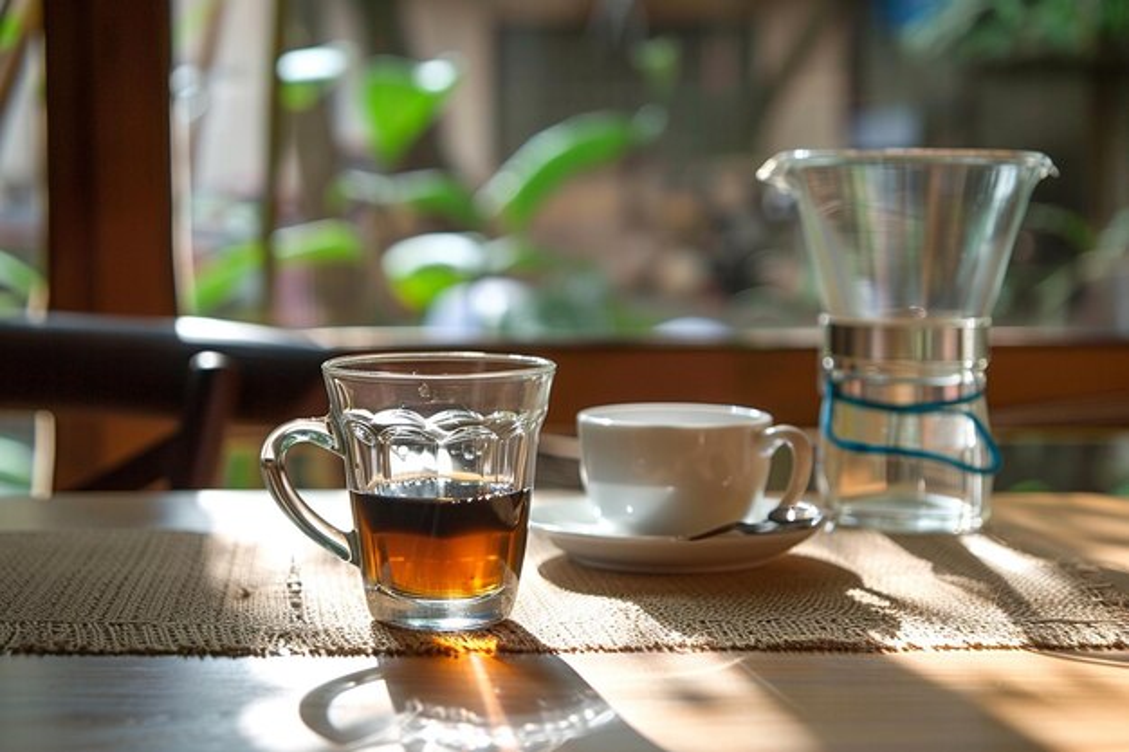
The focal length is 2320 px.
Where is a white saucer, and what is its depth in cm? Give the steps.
Pixel: (650, 550)
Edge pixels: (531, 525), (808, 536)
Span in the image = √((808 − 531)² + (536 − 525)²) = 277 px
Actual span ≈ 12.1 cm
Distance from the camera = focal length × actual span / span in the image = 2320 × 12.1 / 277 = 101.3 cm
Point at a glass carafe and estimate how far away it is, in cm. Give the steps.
Pixel: (906, 323)
Edge pixels: (906, 529), (909, 150)
Span in the image = √((909 − 906)² + (529 − 150)²) = 379 px
Actual span ≈ 18.8 cm
Distance from the camera = focal length × actual span / span in the image = 2320 × 18.8 / 379 = 115.1 cm
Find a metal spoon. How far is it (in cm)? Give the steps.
Pixel: (771, 523)
Edge pixels: (684, 538), (821, 513)
Span in the image = √((821 − 684)² + (538 − 513)²) = 139 px
Actual span ≈ 6.3 cm
Distance from the camera = focal length × actual span / span in the image = 2320 × 6.3 / 139 = 105.2 cm
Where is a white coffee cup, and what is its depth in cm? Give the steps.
Pixel: (684, 466)
Edge pixels: (581, 466), (810, 464)
Span in the image = √((810 − 581)² + (466 − 464)²) = 229 px
Actual span ≈ 10.3 cm
Distance from the camera = focal length × actual span / span in the image = 2320 × 10.3 / 229 = 104.3 cm
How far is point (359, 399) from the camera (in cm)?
92.0
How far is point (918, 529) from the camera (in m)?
1.128
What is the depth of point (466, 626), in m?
0.906
